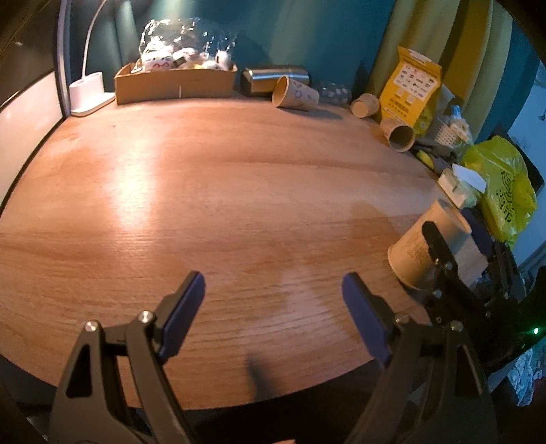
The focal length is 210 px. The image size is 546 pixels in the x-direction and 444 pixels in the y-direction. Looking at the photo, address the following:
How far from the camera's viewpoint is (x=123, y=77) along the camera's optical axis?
9.90 inches

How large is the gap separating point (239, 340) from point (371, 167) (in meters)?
0.33

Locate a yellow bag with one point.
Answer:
[498, 191]

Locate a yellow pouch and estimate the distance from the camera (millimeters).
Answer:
(409, 89), 386 millimeters

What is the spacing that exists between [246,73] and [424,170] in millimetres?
468

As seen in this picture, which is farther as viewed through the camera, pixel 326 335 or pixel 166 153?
pixel 166 153

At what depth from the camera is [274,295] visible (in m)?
0.16

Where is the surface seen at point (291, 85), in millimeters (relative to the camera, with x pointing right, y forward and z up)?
(39, 352, 270)

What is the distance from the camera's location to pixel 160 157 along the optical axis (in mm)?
225

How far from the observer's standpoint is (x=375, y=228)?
0.23 m

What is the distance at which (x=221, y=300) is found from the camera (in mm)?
146

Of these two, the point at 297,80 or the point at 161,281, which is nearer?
the point at 161,281

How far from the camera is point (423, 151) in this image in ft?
1.34

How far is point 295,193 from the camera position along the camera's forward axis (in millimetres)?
238

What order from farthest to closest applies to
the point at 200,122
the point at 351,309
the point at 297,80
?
the point at 297,80, the point at 200,122, the point at 351,309

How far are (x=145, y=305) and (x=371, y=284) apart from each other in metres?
0.20

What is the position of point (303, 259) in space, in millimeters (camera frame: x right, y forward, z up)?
(29, 186, -34)

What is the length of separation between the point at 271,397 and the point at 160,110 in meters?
0.42

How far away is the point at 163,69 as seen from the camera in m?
0.28

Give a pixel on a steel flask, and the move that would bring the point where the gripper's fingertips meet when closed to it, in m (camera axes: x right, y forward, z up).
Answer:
[273,77], offset (0.003, 0.250, 0.349)
